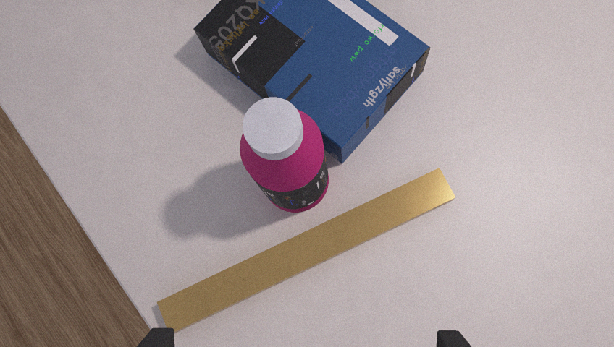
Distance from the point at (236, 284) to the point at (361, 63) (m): 0.173
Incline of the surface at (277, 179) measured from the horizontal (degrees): 66
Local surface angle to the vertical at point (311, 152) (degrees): 23
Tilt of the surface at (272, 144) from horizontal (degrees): 0
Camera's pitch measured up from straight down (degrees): 14
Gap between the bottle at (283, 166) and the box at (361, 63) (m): 0.006
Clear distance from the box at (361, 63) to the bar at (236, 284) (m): 0.035
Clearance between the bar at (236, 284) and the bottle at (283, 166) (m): 0.015
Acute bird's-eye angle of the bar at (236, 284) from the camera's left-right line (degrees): 25
